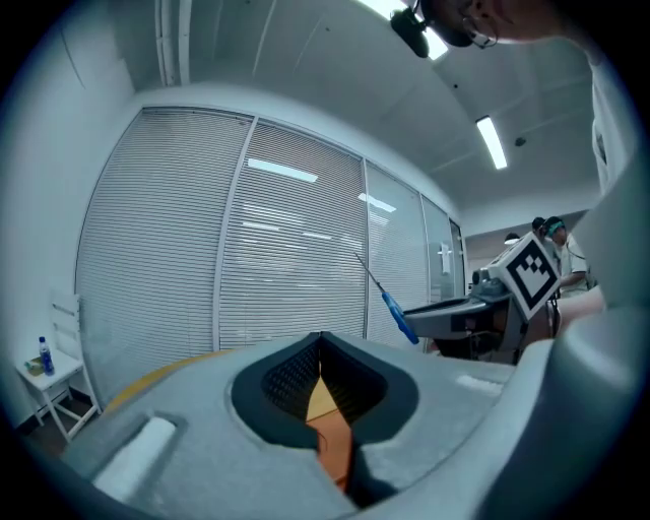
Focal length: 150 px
Straight-line distance, the scissors at 394,311 to the surface at 358,151: 1739 mm.
The range from the camera to the surface at 293,234 is 1016 mm.
The scissors at 394,311 has a depth from the camera of 172 mm.
From the lens, the surface at 303,199 is about 1084 mm away.
